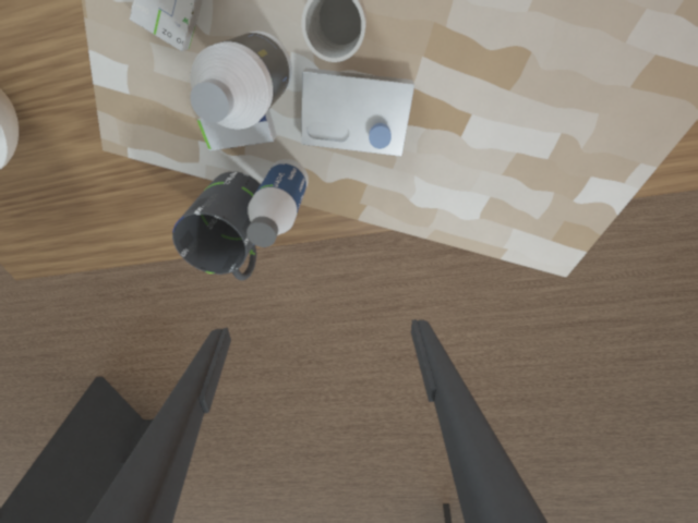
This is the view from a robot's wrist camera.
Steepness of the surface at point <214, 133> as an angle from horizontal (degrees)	0
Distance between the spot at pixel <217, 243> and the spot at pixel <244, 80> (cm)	24
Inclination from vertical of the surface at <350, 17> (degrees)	90
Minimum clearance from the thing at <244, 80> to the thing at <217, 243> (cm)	10
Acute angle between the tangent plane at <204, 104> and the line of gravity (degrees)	90
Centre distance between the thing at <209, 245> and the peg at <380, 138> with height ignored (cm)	22
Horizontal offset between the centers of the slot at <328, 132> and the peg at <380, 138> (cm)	6
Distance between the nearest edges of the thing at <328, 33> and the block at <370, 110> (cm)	2
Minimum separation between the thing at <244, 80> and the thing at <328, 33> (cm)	4
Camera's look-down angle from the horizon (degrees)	53
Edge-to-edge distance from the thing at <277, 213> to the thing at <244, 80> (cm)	7
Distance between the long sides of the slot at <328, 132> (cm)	2
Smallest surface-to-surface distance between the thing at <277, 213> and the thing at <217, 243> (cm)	1
